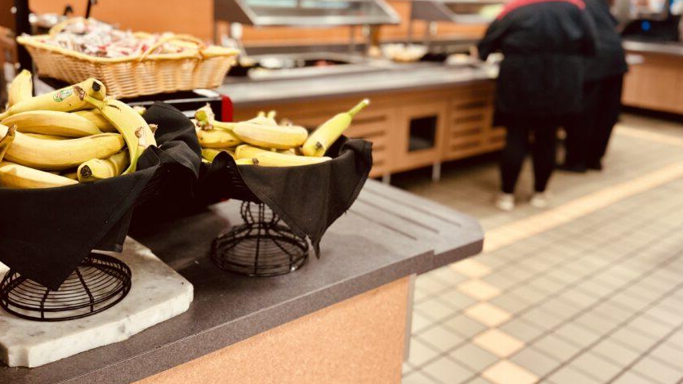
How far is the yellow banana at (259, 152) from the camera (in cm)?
129.9
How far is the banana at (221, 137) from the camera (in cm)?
131.6
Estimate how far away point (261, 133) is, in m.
1.30
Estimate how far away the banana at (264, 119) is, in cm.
141.8
